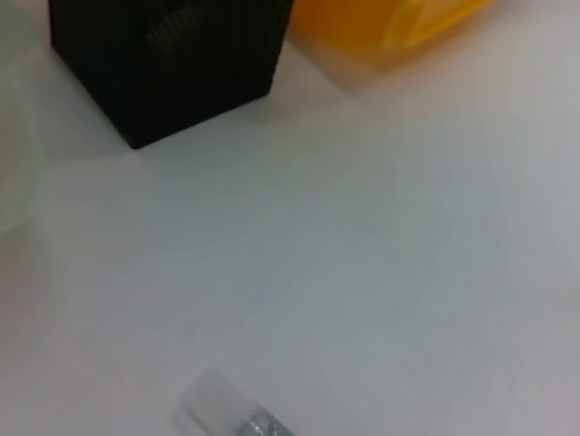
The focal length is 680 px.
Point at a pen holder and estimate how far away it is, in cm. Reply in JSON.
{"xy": [179, 13], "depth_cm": 23.2}
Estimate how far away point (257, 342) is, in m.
0.233
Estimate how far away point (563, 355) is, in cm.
25.3
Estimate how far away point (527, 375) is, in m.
0.244
